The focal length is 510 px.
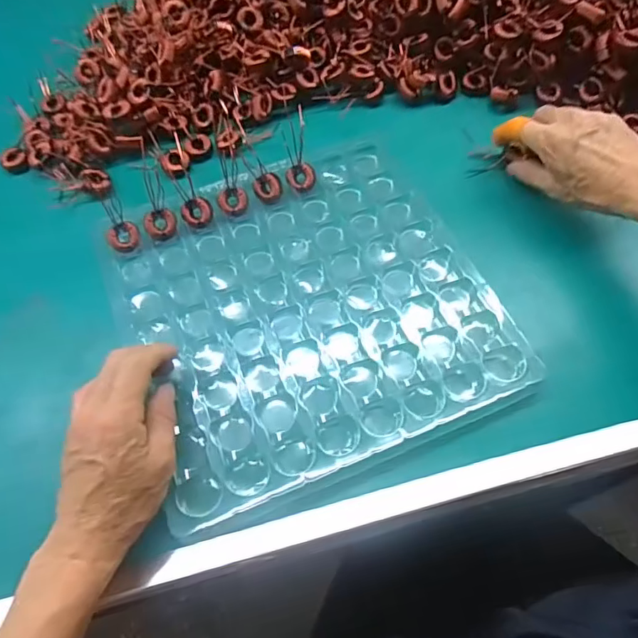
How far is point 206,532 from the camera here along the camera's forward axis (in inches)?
13.24

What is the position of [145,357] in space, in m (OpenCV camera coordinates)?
(-0.114, 0.025, 0.337)

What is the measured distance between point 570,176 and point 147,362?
0.358m

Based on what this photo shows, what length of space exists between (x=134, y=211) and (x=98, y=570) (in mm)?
292

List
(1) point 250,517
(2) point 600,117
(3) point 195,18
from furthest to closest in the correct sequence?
1. (3) point 195,18
2. (2) point 600,117
3. (1) point 250,517

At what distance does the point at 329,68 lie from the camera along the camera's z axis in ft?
1.740

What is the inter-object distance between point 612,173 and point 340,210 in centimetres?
22.1

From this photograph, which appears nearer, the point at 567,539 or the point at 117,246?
the point at 117,246

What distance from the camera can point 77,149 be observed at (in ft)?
1.649

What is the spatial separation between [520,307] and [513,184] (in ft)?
0.397

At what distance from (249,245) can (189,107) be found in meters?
0.176

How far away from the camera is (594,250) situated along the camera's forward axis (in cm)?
47.7

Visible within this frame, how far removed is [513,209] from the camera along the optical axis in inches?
19.61

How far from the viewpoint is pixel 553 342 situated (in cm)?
50.5

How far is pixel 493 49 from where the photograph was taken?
522 millimetres

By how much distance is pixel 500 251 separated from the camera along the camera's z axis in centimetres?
51.3

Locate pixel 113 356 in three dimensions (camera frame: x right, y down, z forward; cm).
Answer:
(-13.9, 2.5, 34.8)

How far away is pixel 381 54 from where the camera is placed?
547 millimetres

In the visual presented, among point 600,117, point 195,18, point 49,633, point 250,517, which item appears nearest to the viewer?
point 49,633

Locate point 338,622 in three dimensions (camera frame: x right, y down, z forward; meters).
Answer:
(0.020, 0.311, 0.528)

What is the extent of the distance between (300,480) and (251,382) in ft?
0.300

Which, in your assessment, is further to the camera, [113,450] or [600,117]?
[600,117]

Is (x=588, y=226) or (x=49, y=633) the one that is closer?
(x=49, y=633)
